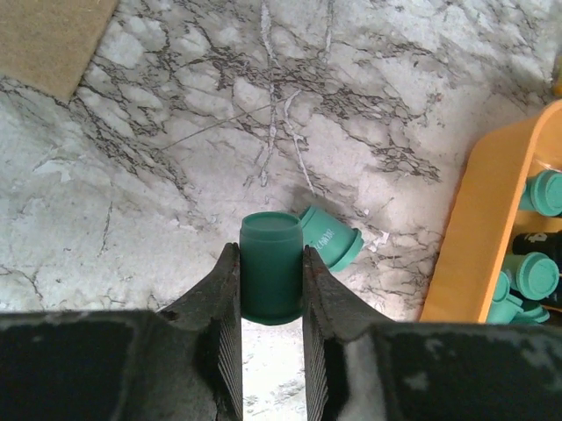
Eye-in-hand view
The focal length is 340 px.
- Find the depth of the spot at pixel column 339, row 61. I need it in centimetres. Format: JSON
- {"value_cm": 25.7}
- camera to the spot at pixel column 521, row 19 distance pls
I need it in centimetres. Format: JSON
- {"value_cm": 31.5}
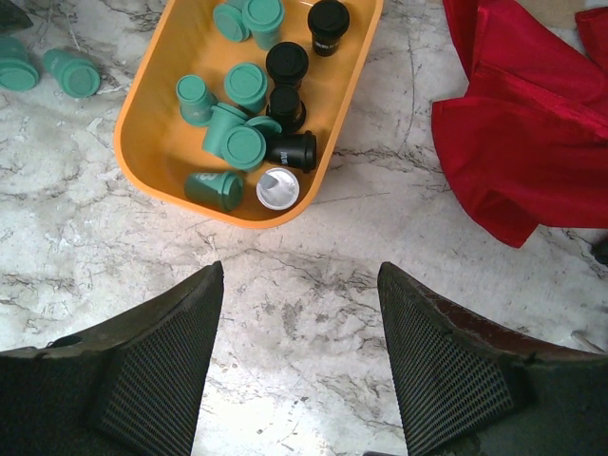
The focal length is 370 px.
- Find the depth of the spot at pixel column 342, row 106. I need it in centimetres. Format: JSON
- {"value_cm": 28.1}
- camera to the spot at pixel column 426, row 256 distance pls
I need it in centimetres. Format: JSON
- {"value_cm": 33.3}
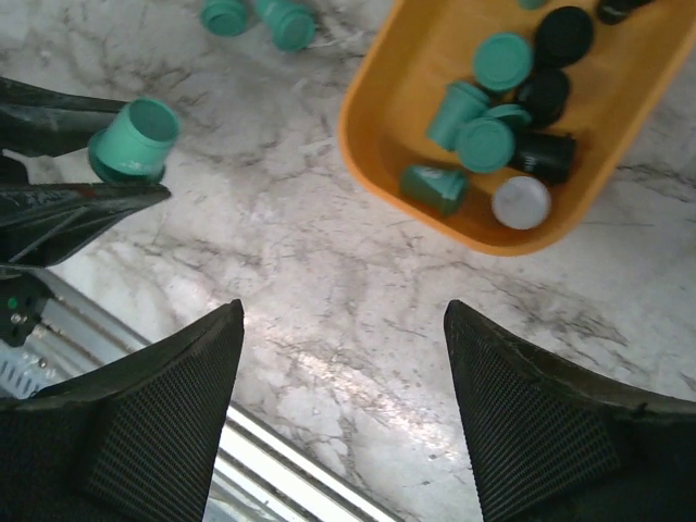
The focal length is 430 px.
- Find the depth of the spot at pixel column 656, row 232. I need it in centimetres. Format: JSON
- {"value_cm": 29.8}
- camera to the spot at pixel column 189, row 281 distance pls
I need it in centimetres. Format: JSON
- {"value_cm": 37.7}
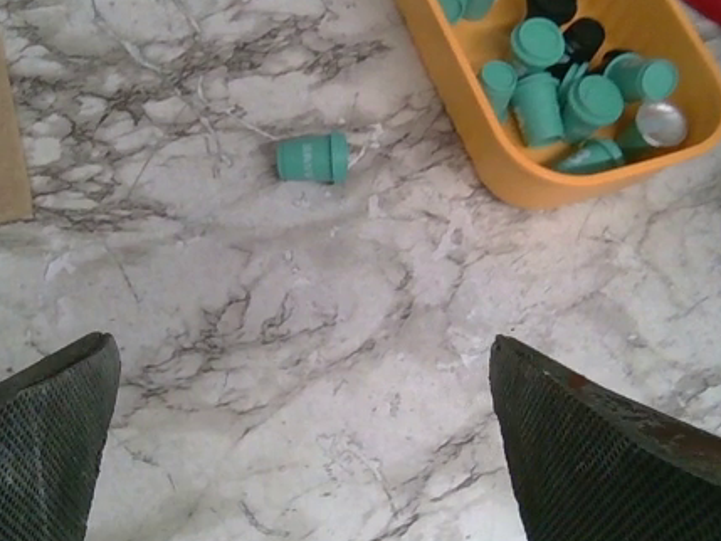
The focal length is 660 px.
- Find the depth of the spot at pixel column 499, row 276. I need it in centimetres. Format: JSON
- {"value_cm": 43.1}
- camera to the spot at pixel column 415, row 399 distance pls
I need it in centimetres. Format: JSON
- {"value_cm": 39.4}
